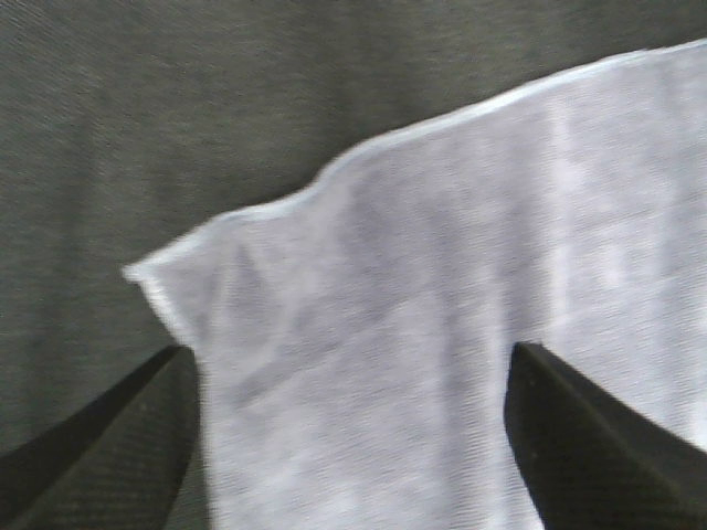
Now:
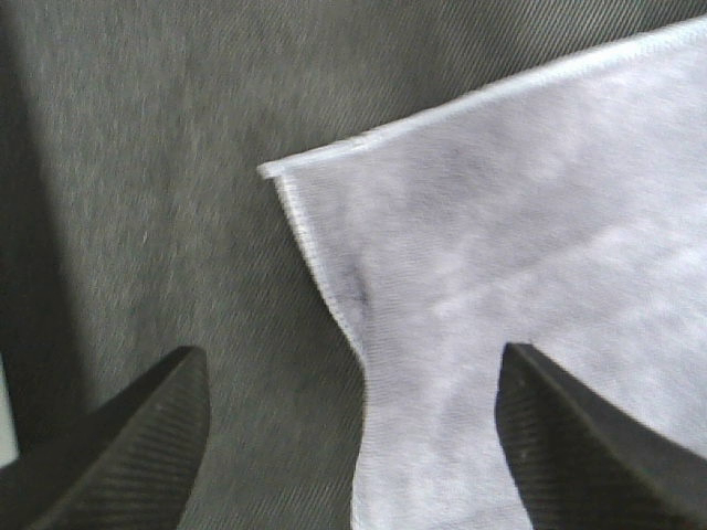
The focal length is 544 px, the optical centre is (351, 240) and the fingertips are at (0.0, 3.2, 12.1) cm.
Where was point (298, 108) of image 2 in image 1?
[215, 154]
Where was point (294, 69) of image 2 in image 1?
[210, 115]
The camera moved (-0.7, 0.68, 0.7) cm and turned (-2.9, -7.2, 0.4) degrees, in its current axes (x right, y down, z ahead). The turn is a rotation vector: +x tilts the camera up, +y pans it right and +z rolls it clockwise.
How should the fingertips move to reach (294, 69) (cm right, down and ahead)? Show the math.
In image 1: (210, 115)
Lens distortion: small
Without the rotation = (210, 115) rotated by (2.9, 7.2, -0.4) degrees = (279, 90)
Shift in y = 90 − 69 = 21 px
Pixels from centre = 90 − 240 = -150 px
Depth = (focal length × move down − pixels from centre × move ahead) / shift = (544 × 0.68 − (-150) × 0.7) / 21 = (369.92 − (-105)) / 21 = 474.92 / 21 = 22.6 cm
Right of the camera = (x − centre x) × depth / focal length = (294 − 351) × 22.6 / 544 = -2.4 cm
Down from the camera = (y − centre y) × depth / focal length = (69 − 240) × 22.6 / 544 = -7.1 cm
Offset = (right, down, depth) − fingertips = (-2.4, -7.1, 22.6) − (0.0, 3.2, 12.1) = (-2.4, -10.3, 10.5) cm
Between the fingers? no
